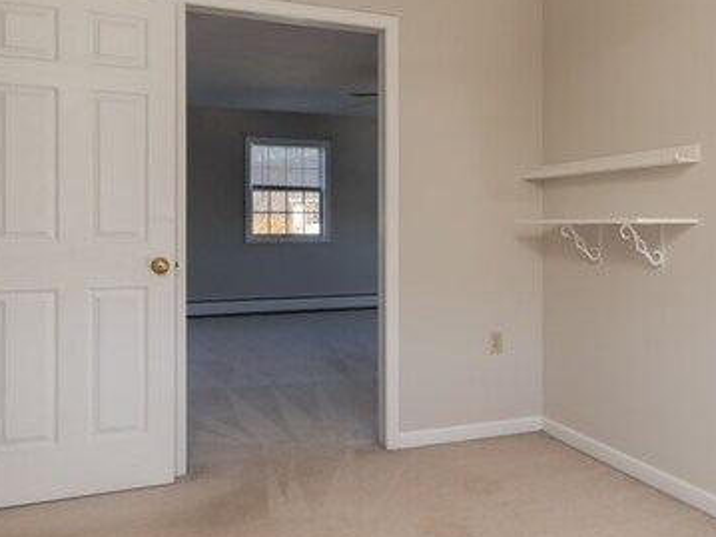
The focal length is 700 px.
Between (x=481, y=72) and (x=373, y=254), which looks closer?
(x=481, y=72)

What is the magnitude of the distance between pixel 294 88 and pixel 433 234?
4279 millimetres

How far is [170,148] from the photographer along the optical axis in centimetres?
301

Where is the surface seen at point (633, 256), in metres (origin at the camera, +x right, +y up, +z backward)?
(1.21, 0.05, -2.97)

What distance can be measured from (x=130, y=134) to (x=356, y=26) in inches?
46.3

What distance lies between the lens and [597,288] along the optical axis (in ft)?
10.6

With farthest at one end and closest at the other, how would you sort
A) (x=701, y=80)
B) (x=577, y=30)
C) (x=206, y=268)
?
1. (x=206, y=268)
2. (x=577, y=30)
3. (x=701, y=80)

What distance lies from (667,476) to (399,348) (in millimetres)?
1330

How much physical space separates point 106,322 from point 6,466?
631 millimetres

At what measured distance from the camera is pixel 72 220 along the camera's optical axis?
290cm

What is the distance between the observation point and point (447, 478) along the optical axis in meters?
3.06

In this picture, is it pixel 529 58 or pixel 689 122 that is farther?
pixel 529 58

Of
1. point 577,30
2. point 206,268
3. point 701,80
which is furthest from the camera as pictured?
point 206,268

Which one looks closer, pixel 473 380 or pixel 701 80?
pixel 701 80

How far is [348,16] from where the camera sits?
3.30 m

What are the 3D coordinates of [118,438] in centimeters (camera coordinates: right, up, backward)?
(-96, -68, -303)

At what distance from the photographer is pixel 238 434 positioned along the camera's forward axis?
3794 millimetres

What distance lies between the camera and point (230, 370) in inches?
214

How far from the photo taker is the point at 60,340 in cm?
293

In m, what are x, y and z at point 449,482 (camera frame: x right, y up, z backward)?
(0.40, -0.90, -3.01)

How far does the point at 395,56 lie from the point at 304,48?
2.40 metres

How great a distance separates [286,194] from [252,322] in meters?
1.85

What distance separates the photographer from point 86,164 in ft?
9.51
